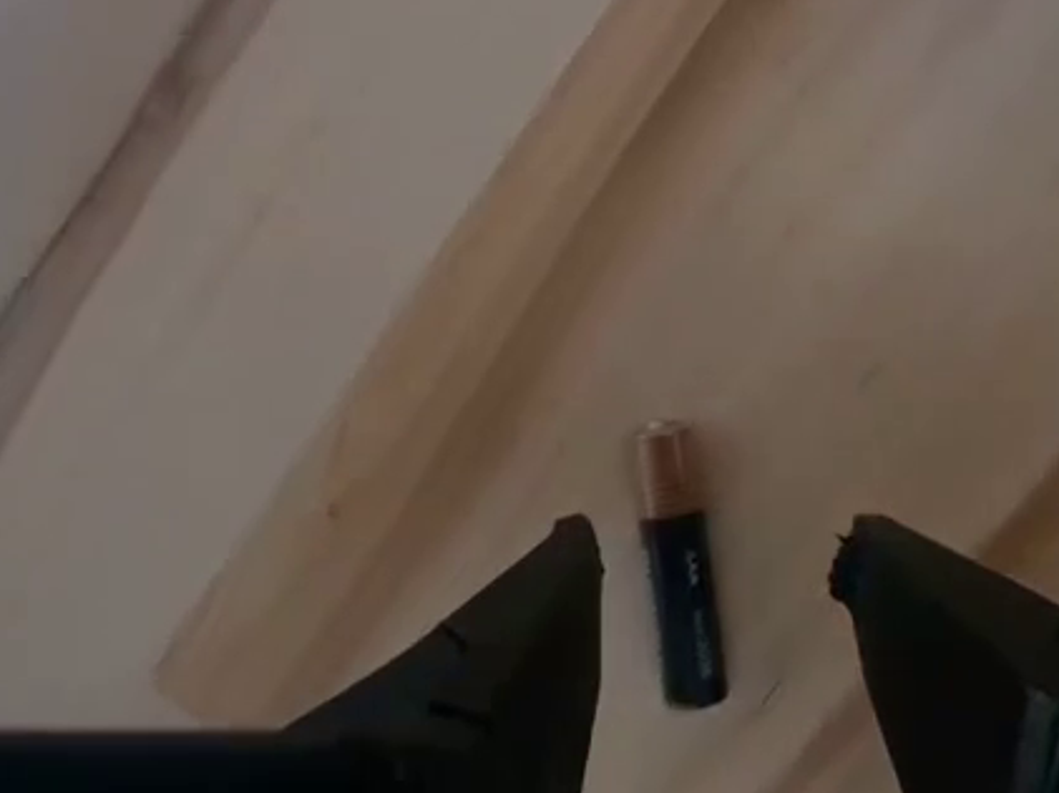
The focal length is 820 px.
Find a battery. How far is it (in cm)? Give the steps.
Position in the image: (667, 459)
Opposite edges: (659, 421), (698, 705)
Apparent size = sqrt((698 - 659)^2 + (705 - 421)^2) = 287 px
Physical size ≈ 4.5 cm
Distance = focal length * physical size / apparent size = 820 * 4.5 / 287 = 12.9 cm
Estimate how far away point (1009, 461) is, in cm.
12.1
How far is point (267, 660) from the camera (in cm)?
13.8
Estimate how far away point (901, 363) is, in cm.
12.0
